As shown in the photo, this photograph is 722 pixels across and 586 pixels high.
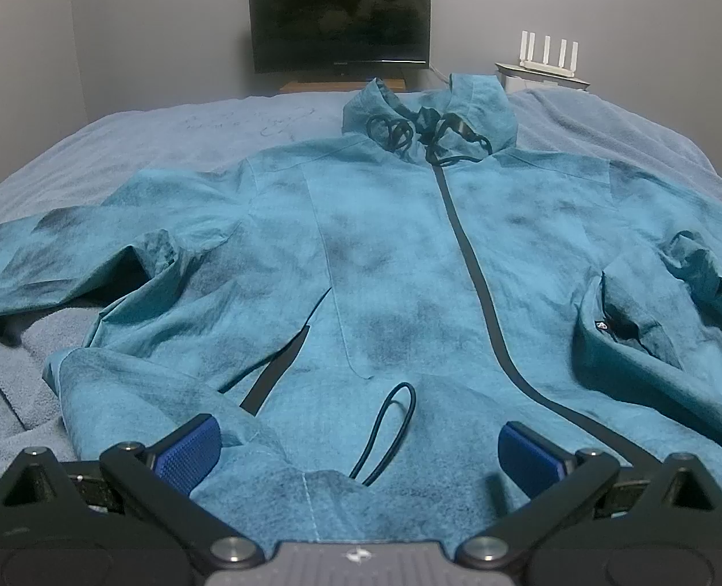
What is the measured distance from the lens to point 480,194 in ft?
1.827

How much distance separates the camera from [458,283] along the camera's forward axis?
15.76 inches

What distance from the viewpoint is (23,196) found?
24.39 inches

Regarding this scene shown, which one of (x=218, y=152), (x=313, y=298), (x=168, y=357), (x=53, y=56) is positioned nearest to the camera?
(x=168, y=357)

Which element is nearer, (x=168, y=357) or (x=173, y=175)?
(x=168, y=357)

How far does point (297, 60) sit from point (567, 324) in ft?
6.314

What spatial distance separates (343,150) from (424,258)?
0.862 feet

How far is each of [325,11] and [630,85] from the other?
1.655 metres

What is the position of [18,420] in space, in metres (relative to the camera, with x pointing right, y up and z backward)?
(-0.297, -0.102, -0.268)

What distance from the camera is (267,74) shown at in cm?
200.9

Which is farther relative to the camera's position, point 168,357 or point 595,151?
point 595,151

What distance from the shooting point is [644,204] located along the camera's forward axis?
0.509 m

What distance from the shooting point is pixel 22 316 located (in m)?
0.314

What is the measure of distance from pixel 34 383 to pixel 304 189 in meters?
0.377

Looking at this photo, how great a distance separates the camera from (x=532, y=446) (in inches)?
4.56

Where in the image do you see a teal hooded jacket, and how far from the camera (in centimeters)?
(393, 283), 39.1 centimeters

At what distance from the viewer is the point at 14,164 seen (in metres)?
1.598

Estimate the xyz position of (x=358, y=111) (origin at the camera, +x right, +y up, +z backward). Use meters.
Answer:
(-0.003, 0.327, -0.719)
